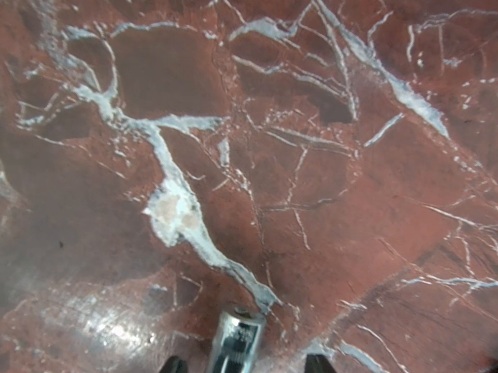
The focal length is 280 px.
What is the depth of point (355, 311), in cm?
12.1
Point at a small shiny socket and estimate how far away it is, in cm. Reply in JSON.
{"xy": [236, 351], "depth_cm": 10.2}
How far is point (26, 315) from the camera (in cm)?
10.8
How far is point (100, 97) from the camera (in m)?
0.11
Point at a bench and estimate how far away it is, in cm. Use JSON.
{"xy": [409, 166], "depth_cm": 12.3}
